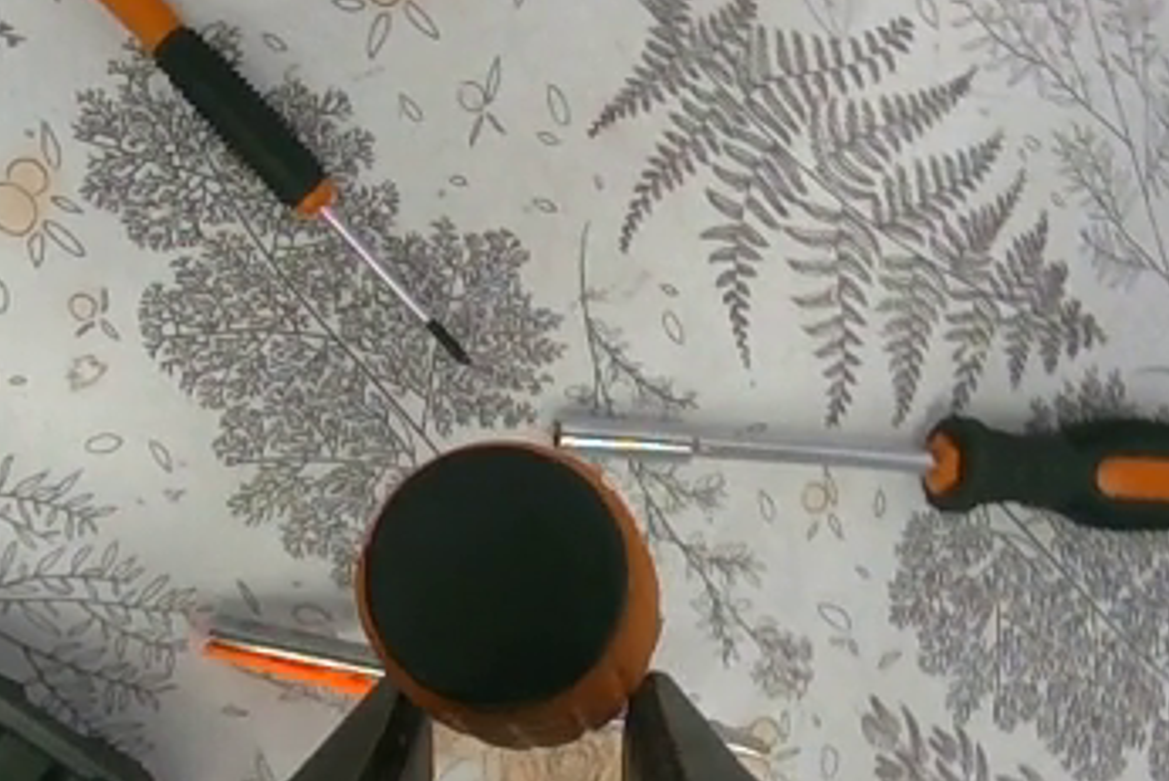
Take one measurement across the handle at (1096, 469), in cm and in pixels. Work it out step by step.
Actual span ≈ 2.7 cm
Edge pixels: (1095, 525), (1097, 420)
Span in the image = √((1097 - 1095)² + (525 - 420)²) = 105 px
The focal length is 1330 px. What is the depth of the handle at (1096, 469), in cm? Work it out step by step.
Depth = focal length · actual span / span in the image = 1330 · 2.7 / 105 = 34.2 cm
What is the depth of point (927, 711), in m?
0.360
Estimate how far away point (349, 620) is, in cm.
30.8
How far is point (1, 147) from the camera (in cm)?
27.5
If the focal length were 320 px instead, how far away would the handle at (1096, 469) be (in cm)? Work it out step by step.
Depth = focal length · actual span / span in the image = 320 · 2.7 / 105 = 8.2 cm
